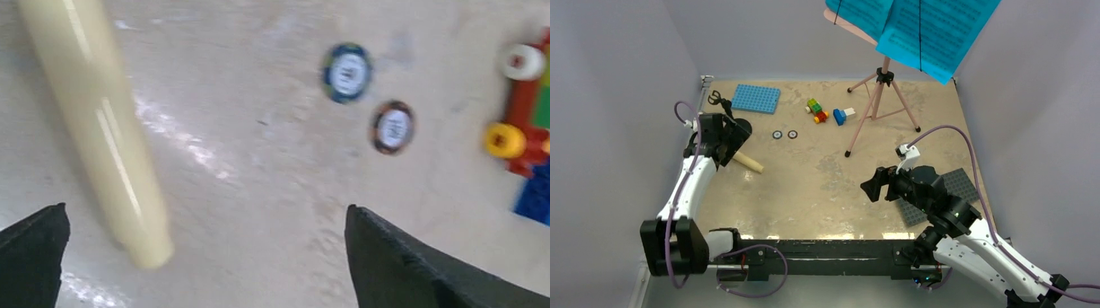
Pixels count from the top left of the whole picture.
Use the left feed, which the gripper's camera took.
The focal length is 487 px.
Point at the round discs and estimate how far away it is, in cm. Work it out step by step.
Pixel: (347, 71)
Edges: (348, 43), (348, 102)
Span in the image = 102 - 43 = 59 px
Actual span ≈ 3.9 cm
Distance from the camera = focal length * actual span / span in the image = 487 * 3.9 / 59 = 32.2 cm
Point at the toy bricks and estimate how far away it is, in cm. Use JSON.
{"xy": [542, 123], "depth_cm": 37.4}
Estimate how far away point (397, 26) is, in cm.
33.2
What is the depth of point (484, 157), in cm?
41.1
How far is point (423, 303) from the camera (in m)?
0.088
